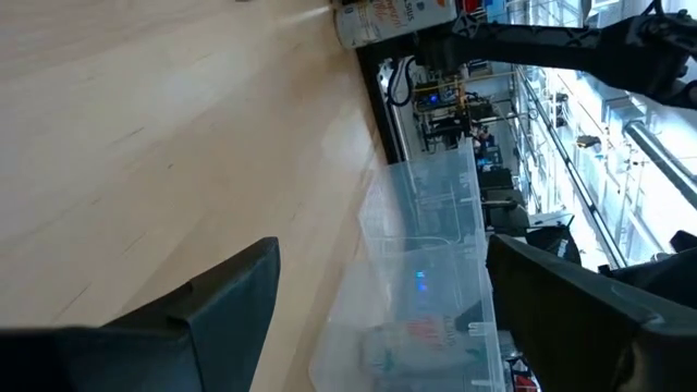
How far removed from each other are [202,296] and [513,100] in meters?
4.446

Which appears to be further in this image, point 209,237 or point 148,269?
point 209,237

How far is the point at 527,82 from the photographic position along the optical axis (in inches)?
153.36

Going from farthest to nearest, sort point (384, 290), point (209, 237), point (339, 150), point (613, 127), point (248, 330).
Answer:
1. point (613, 127)
2. point (339, 150)
3. point (384, 290)
4. point (209, 237)
5. point (248, 330)

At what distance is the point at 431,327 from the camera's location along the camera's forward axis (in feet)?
0.902

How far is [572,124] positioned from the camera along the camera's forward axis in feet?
13.221

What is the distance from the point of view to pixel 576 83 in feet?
12.808

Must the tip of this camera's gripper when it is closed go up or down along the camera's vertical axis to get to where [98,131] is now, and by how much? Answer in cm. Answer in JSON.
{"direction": "up", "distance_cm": 4.7}

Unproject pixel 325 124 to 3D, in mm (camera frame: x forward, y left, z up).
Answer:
(387, 21, 79)

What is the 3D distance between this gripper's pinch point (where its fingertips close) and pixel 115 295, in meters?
0.115

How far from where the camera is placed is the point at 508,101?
3944 mm

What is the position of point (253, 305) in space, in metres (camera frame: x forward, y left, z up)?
(0.084, 0.021, -0.026)

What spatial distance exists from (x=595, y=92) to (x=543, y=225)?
206.8cm

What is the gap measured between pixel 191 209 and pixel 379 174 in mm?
389

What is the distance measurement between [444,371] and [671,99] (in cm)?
42.0

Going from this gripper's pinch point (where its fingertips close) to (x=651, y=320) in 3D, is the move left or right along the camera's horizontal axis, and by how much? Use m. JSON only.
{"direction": "right", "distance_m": 0.042}

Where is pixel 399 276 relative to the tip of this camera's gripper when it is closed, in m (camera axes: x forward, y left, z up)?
(0.230, -0.042, -0.057)

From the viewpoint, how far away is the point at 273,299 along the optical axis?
3.96 inches

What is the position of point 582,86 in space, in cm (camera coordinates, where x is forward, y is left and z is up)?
(389.1, -264.6, 122.5)

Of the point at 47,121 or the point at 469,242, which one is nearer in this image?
the point at 47,121

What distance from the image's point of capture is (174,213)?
18.1cm

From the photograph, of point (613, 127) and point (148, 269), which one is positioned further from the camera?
point (613, 127)

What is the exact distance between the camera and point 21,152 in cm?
12.3

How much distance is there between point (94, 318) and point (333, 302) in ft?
0.750

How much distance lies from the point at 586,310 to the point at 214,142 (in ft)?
0.667

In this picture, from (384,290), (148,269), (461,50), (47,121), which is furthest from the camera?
(461,50)

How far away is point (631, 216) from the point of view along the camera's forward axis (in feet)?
11.944
